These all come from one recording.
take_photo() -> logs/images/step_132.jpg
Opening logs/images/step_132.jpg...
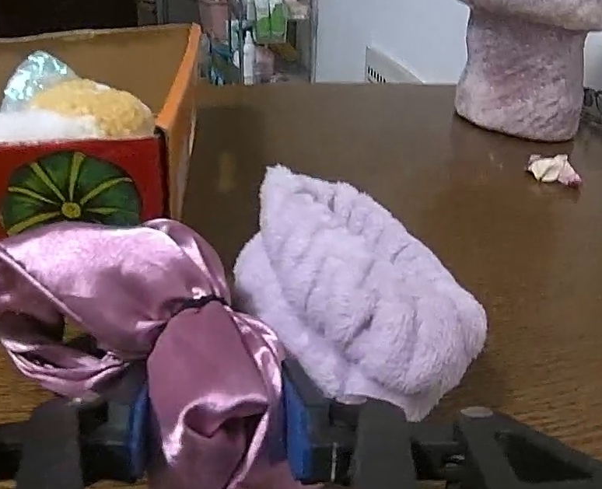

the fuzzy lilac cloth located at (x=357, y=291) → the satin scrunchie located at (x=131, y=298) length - 6 centimetres
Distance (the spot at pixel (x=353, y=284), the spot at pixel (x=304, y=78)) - 195 centimetres
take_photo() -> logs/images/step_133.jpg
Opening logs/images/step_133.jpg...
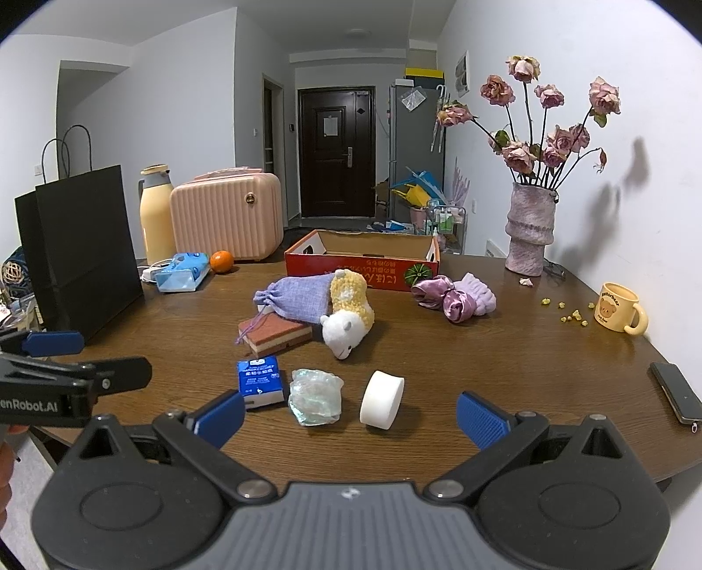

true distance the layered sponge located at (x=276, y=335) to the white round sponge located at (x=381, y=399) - 22 centimetres
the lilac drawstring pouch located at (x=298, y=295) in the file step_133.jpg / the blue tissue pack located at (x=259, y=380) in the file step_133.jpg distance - 16 centimetres
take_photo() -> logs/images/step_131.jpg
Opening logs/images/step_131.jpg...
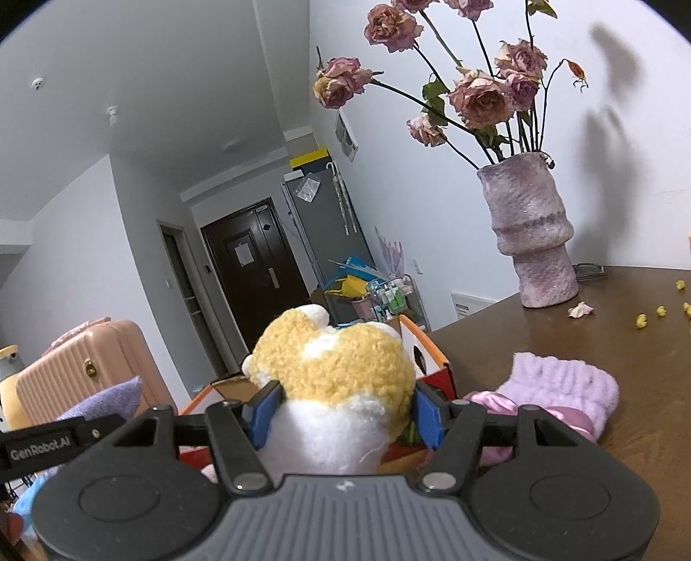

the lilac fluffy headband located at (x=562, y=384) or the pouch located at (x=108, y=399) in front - the pouch
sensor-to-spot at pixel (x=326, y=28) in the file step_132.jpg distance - 176 centimetres
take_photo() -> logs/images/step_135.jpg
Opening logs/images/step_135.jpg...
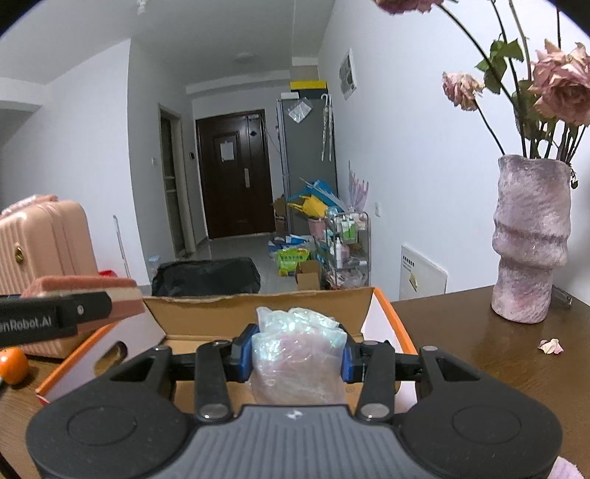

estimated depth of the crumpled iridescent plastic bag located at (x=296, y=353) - 11 centimetres
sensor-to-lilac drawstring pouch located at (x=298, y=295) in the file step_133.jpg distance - 50 centimetres
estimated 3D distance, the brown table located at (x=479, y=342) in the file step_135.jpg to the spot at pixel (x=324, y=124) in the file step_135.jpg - 275 centimetres
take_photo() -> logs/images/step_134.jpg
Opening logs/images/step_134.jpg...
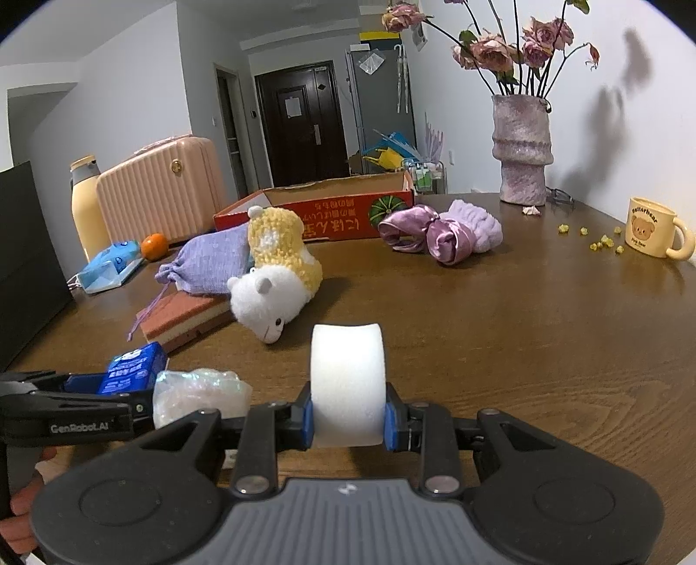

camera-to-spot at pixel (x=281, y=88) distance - 387 centimetres
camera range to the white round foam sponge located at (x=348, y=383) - 12 centimetres
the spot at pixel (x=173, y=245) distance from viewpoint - 67 centimetres
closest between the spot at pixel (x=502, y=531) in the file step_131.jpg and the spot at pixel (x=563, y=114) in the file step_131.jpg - the spot at pixel (x=502, y=531) in the file step_131.jpg
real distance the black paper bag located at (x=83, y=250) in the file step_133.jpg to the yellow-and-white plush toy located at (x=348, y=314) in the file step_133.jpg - 54 centimetres
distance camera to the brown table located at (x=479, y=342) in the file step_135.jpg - 29 centimetres
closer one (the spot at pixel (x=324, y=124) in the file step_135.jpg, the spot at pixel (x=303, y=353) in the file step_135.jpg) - the spot at pixel (x=303, y=353) in the file step_135.jpg
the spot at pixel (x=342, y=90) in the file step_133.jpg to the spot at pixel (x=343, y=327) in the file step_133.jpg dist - 502 centimetres
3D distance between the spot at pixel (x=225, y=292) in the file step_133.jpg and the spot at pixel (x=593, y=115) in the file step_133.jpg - 93 centimetres
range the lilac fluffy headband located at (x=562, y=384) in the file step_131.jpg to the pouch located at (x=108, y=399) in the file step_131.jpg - 31 centimetres
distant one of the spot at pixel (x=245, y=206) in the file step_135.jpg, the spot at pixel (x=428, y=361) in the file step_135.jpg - the spot at pixel (x=245, y=206) in the file step_135.jpg
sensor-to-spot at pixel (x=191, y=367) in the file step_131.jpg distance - 283 centimetres
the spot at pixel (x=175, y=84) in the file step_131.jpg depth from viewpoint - 178 centimetres
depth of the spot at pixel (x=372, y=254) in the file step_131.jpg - 297 centimetres
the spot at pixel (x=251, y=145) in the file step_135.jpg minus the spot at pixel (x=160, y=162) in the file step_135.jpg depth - 138 centimetres
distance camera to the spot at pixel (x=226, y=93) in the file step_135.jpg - 382 centimetres
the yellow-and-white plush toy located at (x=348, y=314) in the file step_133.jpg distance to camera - 47 centimetres
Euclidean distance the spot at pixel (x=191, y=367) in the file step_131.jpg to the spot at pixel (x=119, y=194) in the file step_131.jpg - 180 centimetres
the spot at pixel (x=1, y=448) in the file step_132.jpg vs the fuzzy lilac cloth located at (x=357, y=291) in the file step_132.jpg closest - the spot at pixel (x=1, y=448) in the file step_132.jpg
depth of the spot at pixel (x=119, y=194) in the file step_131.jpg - 226 centimetres
